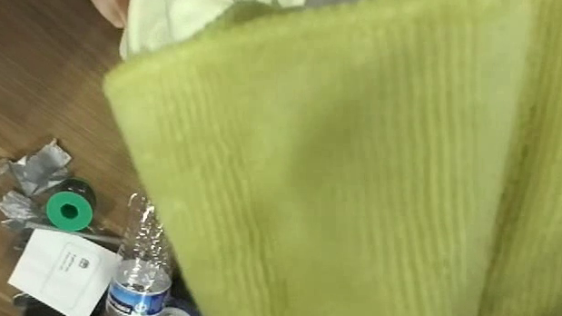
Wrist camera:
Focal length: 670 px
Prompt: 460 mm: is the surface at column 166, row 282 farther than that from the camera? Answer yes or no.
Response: Yes.

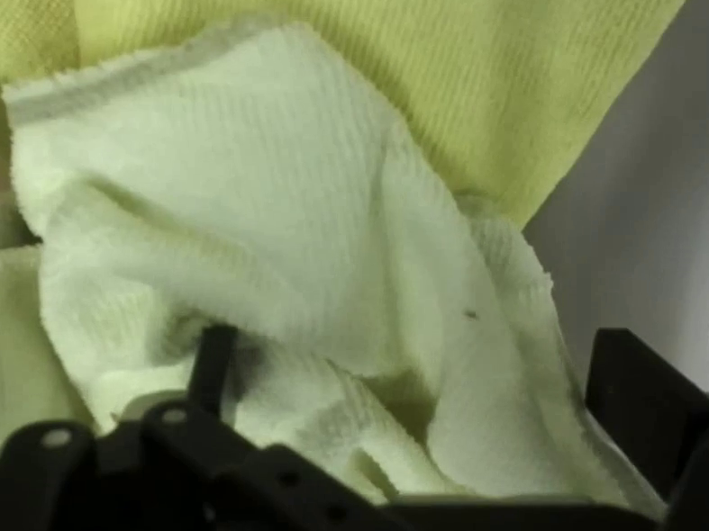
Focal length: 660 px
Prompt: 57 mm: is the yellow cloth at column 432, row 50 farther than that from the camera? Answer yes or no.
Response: Yes.

